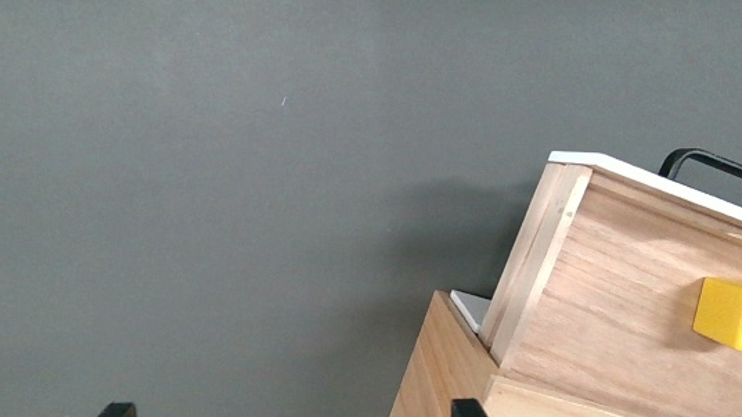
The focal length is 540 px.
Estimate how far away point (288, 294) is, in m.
0.579
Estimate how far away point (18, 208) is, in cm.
55.6
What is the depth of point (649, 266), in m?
0.450
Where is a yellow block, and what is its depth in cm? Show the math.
Pixel: (734, 309)
Edges: (730, 345), (739, 282)
Apparent size = √((739 − 730)² + (345 − 282)²) = 64 px
Real size ≈ 5.0 cm
Distance = focal length × real size ÷ apparent size = 540 × 5.0 ÷ 64 = 42.2 cm
